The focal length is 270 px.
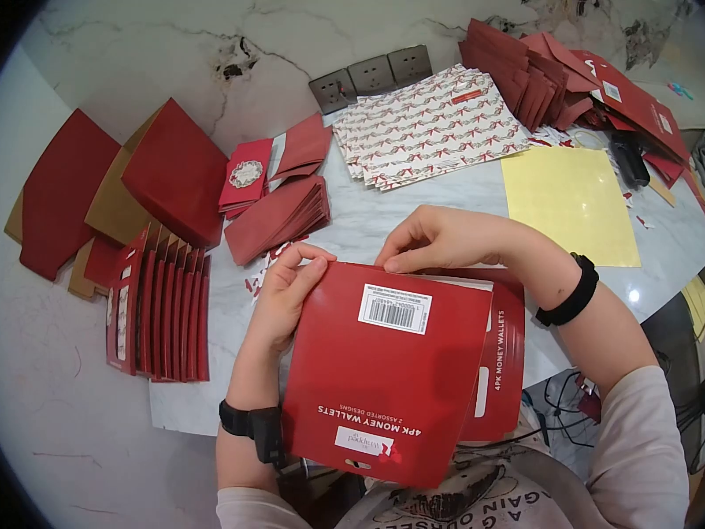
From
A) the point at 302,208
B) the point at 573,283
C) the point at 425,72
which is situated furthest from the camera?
the point at 425,72

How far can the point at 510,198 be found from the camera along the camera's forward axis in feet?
1.05

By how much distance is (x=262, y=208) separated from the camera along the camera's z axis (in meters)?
0.44

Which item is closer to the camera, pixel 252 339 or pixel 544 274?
pixel 544 274

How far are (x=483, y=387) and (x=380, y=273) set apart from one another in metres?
0.17

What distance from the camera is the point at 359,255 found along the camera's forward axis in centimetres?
37.2

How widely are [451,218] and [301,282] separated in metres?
0.17

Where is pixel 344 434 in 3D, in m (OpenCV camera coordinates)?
(-0.012, 0.187, 0.258)

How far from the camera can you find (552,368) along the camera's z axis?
22.5 cm

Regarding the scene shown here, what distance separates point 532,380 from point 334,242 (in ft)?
1.03

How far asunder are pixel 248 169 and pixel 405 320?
0.42 meters

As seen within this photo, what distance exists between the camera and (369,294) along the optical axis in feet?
0.92

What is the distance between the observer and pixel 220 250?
1.549 feet

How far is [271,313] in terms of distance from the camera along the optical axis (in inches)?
10.95

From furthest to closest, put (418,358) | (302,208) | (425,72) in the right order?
(425,72)
(302,208)
(418,358)

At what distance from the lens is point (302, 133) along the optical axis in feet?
1.75

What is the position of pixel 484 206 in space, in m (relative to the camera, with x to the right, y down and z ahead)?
(0.177, -0.077, 0.328)

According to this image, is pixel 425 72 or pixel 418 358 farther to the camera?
pixel 425 72

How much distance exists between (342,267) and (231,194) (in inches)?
12.46

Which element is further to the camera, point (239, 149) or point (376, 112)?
point (239, 149)

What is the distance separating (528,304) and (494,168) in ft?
0.69

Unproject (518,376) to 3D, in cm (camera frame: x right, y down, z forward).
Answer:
(17.9, 12.4, 23.7)

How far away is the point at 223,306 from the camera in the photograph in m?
0.42
